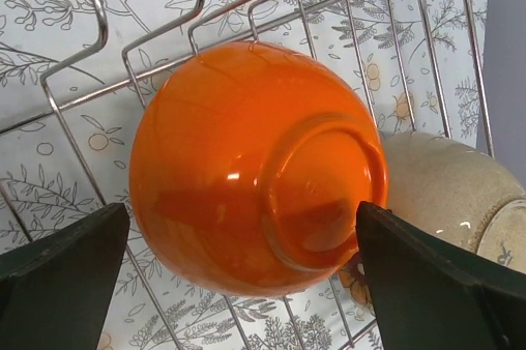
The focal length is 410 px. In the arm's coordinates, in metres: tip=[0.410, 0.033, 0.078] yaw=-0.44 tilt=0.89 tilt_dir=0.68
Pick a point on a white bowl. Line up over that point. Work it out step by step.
White bowl: pixel (449, 191)
Where the gripper would land: (241, 212)
Error right in the image ≈ 0.107 m
Error up in the image ≈ 0.000 m
Image right, in the arm's axes = (cos(yaw), sin(yaw)) = (cos(-0.44), sin(-0.44)) = (0.905, -0.426)
Image up, in the arm's axes = (-sin(yaw), cos(yaw)) = (0.426, 0.905)
Move = error right × image right + error up × image up = 0.107 × (0.905, -0.426) + 0.000 × (0.426, 0.905) = (0.097, -0.046) m
Target = tip + move = (0.410, 0.033) + (0.097, -0.046) = (0.507, -0.013) m
Distance to move = √(0.097² + (-0.046)²) = 0.107 m
Lined up before moving (within 0.02 m)? 0.107 ≥ 0.02, so no
